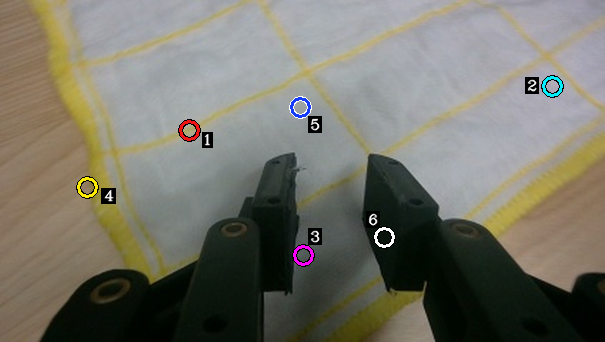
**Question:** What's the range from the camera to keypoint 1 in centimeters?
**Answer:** 12.0

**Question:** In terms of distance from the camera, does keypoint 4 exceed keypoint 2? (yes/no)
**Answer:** no

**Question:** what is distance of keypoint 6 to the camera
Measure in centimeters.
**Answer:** 7.8

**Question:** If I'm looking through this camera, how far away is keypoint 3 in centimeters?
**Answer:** 10.4

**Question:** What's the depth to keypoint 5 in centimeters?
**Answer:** 12.5

